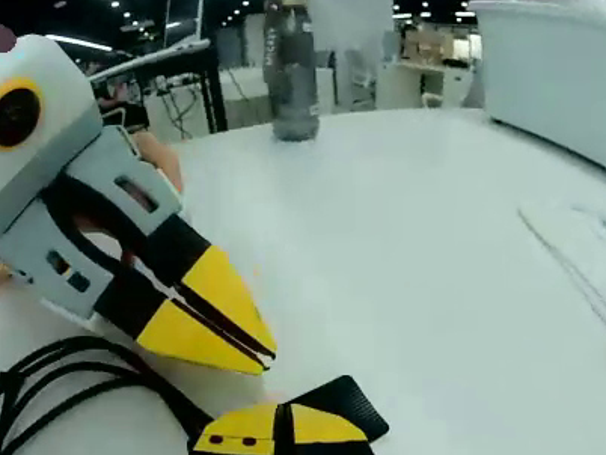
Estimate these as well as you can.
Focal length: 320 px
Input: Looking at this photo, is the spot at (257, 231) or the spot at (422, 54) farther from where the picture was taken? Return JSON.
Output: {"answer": "spot at (422, 54)"}
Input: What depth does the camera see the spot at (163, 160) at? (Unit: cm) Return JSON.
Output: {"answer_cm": 16.0}
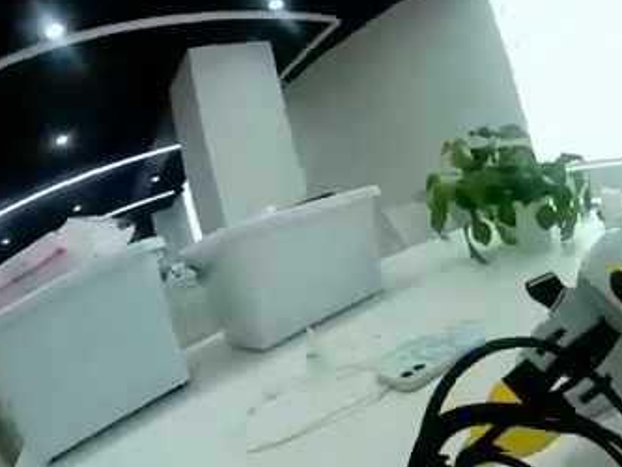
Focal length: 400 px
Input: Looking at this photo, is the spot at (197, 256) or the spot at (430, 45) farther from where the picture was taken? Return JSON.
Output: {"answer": "spot at (430, 45)"}
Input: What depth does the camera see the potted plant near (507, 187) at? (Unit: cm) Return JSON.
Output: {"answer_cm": 81.8}
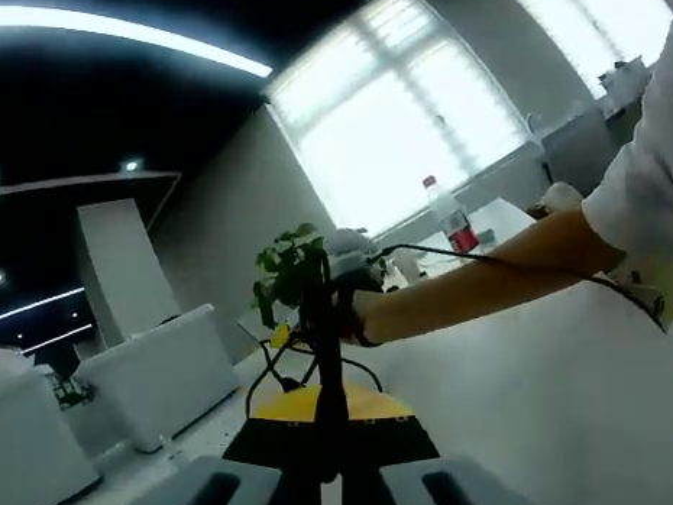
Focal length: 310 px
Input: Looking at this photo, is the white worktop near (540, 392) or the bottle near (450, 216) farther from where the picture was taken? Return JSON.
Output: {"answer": "bottle"}
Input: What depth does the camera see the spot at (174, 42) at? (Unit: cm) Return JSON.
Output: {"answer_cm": 142.8}
